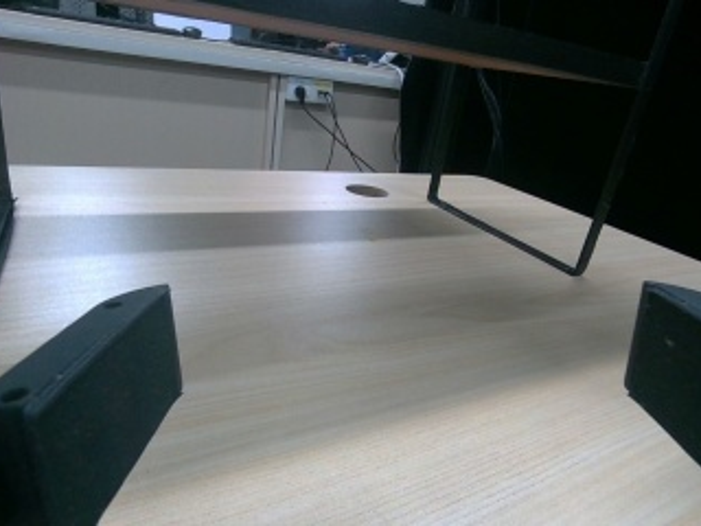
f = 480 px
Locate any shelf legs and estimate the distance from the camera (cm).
(x=507, y=237), 57.0 centimeters
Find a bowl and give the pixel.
Not in view
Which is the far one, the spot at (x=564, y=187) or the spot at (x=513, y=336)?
The spot at (x=564, y=187)
